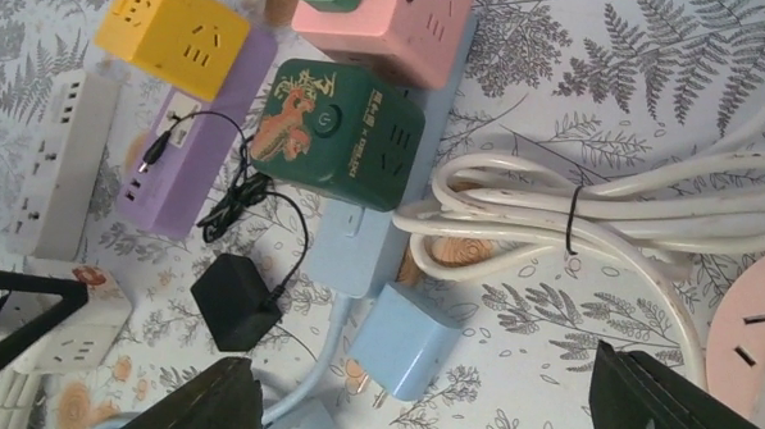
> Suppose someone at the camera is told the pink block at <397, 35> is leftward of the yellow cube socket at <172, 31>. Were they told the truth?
No
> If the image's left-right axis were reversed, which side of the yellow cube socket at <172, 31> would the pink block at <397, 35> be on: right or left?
Left
